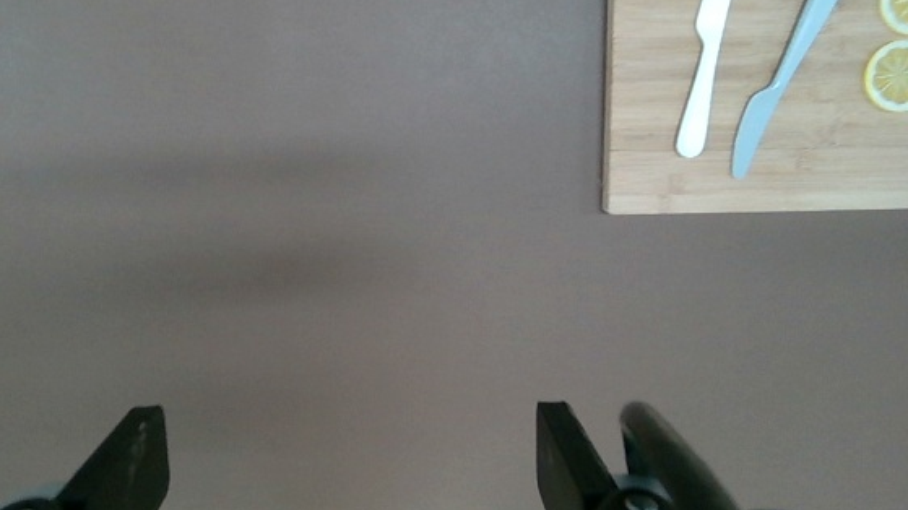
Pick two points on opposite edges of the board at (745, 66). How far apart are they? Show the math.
True span ≈ 21.6 cm
Endpoints: (606, 66), (864, 66)
Span in pixels = 864 - 606 = 258 px
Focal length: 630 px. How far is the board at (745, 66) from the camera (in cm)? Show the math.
Distance from the camera = focal length · true span / span in pixels = 630 · 21.6 / 258 = 52.7 cm
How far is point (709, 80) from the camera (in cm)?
51.6
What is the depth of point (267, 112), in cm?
54.0
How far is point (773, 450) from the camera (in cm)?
58.3
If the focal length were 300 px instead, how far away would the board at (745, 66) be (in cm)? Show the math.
Distance from the camera = focal length · true span / span in pixels = 300 · 21.6 / 258 = 25.1 cm
